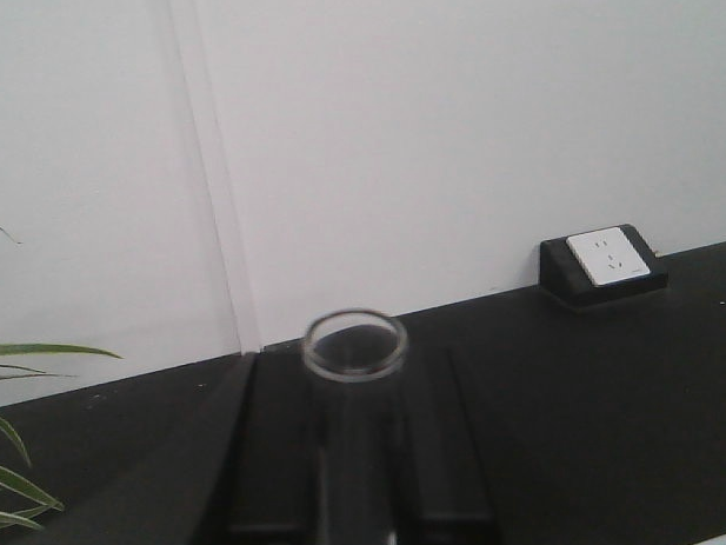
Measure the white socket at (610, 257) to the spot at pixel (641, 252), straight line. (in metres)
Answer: roughly 0.049 metres
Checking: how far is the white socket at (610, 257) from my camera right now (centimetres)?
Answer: roughly 82.9 centimetres
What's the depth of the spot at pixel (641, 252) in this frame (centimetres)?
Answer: roughly 83.8 centimetres
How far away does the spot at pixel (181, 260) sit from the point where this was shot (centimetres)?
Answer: roughly 71.9 centimetres
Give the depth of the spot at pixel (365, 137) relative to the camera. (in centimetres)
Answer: roughly 72.6 centimetres
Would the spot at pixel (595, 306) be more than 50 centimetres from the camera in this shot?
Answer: yes
